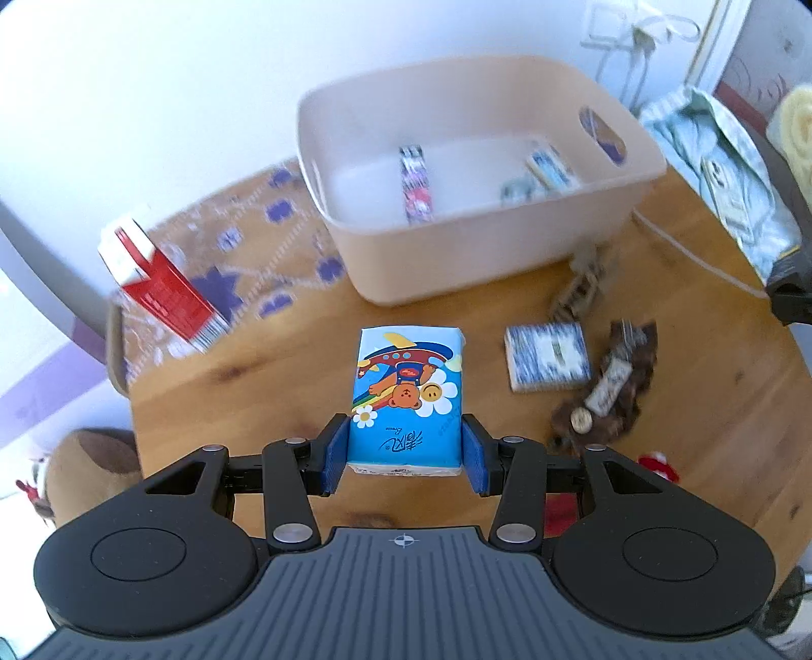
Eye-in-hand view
What is the real-world size of the blue tissue pack at its longest? Answer in cm. Roughly is fine.
=> Approx. 6 centimeters.
How broad is the blue tissue pack? Answer in cm. Roughly is fine.
=> Approx. 4 centimeters.
Guess how far the blue tissue pack is from the lens. Answer in cm. Roughly is fine.
=> Approx. 14 centimeters.
